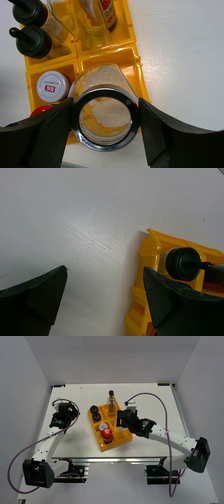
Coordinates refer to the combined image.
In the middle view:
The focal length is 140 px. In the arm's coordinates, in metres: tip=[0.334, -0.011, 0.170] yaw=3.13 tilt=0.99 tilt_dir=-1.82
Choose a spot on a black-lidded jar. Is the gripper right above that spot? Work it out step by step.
Black-lidded jar: pixel (182, 264)
Going straight down, the gripper lands at: (82, 265)
Offset right in the picture ≈ 0.156 m
Offset up in the picture ≈ 0.004 m
Picture right, in the arm's axes = (cos(yaw), sin(yaw)) = (cos(3.13), sin(3.13)) = (-1.000, 0.012)
Picture up, in the arm's axes = (-sin(yaw), cos(yaw)) = (-0.012, -1.000)
Move = offset right * picture right + offset up * picture up = 0.156 * (-1.000, 0.012) + 0.004 * (-0.012, -1.000) = (-0.156, -0.002) m
New position = tip + move = (0.334, -0.011) + (-0.156, -0.002) = (0.178, -0.013) m
Length of the move = sqrt((-0.156)^2 + (-0.002)^2) = 0.156 m
Lined up (within 0.02 m)? 0.156 >= 0.02, so no
